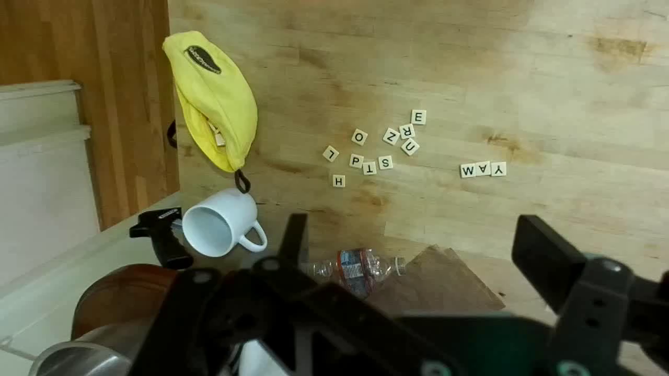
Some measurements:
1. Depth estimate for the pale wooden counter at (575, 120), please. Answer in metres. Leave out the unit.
0.470
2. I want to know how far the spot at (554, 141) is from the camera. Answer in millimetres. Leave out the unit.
484
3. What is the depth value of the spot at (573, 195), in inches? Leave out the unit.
19.7
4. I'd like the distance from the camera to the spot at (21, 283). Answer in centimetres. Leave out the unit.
69.4
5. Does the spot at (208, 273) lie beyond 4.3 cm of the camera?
Yes.
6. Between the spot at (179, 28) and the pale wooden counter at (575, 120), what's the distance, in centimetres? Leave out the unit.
55.2
